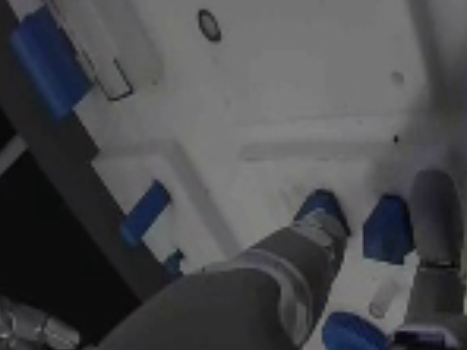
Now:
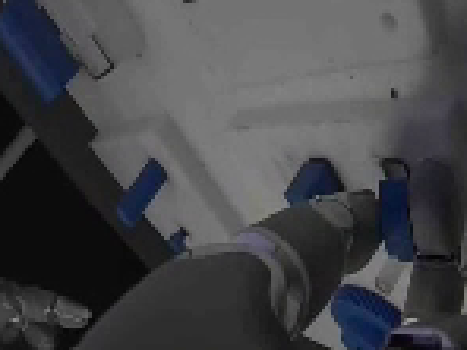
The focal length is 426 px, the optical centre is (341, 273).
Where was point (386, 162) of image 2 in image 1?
[385, 197]
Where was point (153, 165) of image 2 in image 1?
[157, 188]
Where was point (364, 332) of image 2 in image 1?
out of view
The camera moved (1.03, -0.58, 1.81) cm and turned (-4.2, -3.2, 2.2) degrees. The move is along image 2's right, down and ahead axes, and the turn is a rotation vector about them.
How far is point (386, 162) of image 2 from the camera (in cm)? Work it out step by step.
Match in image 1: (385, 197)
Lens distortion: too large to triangulate
Depth by eye ≈ 14.4 cm
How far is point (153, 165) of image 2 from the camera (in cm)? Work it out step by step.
Match in image 1: (157, 188)
Lens distortion: too large to triangulate
Depth by eye ≈ 25.6 cm
